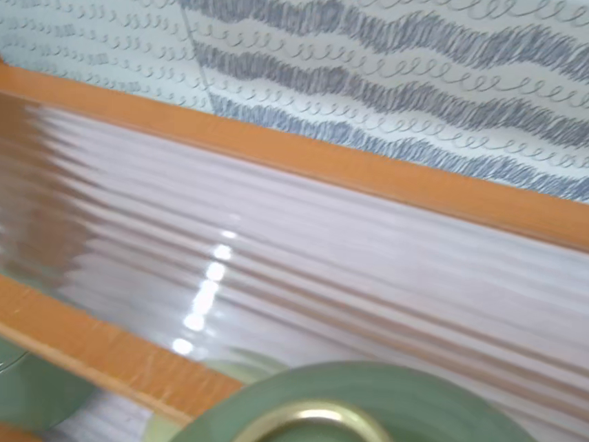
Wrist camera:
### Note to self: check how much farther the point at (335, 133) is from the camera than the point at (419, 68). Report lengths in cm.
9.6 cm

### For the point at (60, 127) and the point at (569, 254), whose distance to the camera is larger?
the point at (60, 127)

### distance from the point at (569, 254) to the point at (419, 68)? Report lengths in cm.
25.5 cm

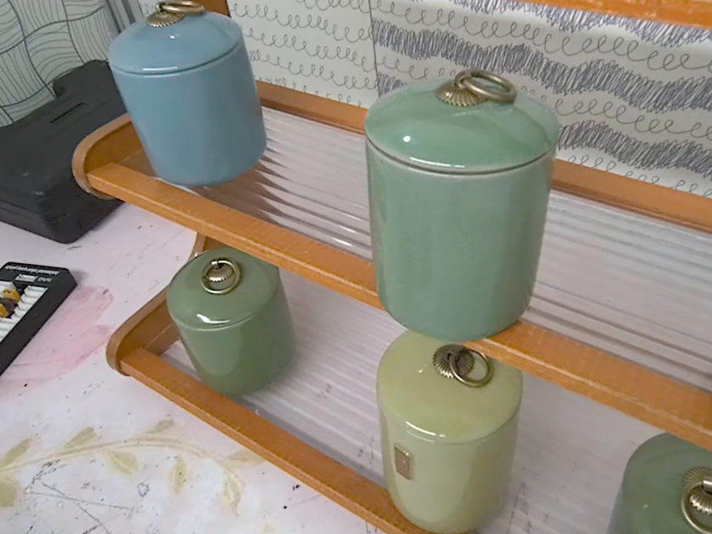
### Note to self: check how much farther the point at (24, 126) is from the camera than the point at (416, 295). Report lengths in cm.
41.6 cm

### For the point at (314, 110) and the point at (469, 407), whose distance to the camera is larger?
the point at (314, 110)

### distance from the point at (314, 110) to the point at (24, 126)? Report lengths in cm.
40.3 cm

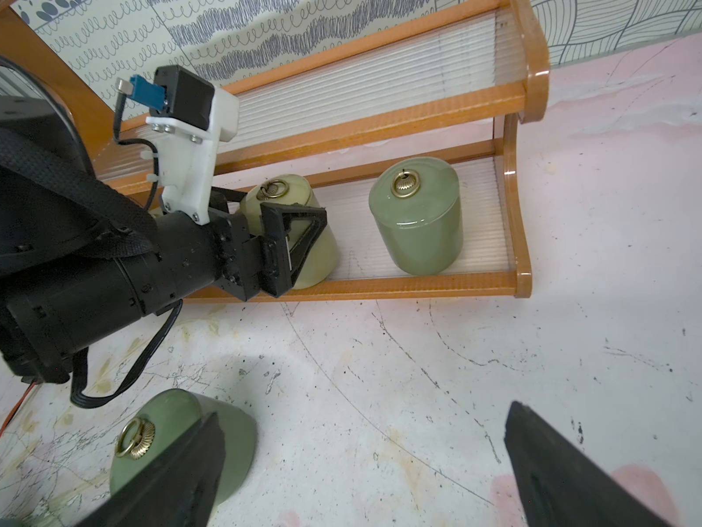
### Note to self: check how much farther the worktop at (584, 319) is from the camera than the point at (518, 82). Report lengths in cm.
6.7 cm

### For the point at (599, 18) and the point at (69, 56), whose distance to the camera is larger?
the point at (69, 56)

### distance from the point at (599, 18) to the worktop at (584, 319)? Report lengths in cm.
40.4 cm

